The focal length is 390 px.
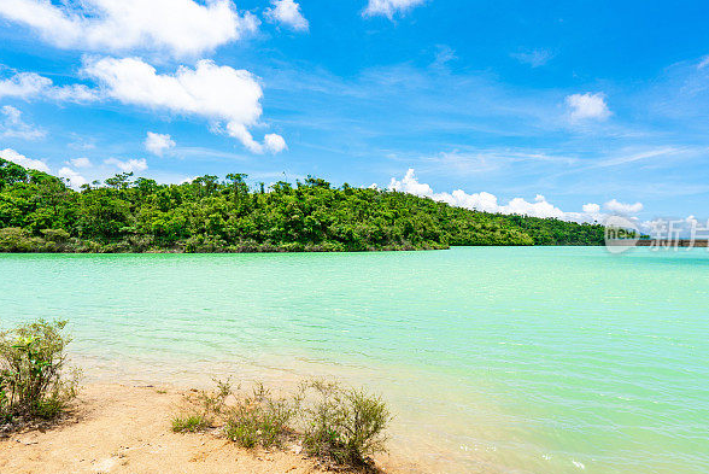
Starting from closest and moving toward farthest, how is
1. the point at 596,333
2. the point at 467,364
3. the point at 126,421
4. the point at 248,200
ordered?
the point at 126,421 → the point at 467,364 → the point at 596,333 → the point at 248,200

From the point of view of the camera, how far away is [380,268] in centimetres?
3650

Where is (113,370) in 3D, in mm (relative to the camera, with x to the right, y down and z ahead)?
(-4808, 2719, 8480)

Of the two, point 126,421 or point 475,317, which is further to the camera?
point 475,317

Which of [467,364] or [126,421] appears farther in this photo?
[467,364]

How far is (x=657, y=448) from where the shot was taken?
4965mm

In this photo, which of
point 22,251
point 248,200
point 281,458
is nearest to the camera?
point 281,458

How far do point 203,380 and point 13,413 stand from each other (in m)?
2.81

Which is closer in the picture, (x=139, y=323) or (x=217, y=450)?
(x=217, y=450)

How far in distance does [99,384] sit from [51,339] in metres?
2.08

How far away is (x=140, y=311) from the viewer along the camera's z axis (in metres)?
15.1

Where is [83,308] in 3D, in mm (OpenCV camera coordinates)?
(-10058, 2692, 15839)

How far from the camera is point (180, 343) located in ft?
35.2

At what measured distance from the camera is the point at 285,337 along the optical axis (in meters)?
11.3

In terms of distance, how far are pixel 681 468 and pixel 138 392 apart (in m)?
7.98

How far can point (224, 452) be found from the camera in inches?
186

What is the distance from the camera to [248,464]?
442 cm

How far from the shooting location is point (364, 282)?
2465 centimetres

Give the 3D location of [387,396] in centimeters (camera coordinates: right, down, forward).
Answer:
(62, 280, 691)

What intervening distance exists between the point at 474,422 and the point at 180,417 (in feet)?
13.8

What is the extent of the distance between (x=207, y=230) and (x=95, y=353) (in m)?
65.5

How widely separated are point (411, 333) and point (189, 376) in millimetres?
5925

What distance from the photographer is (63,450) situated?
15.7 feet
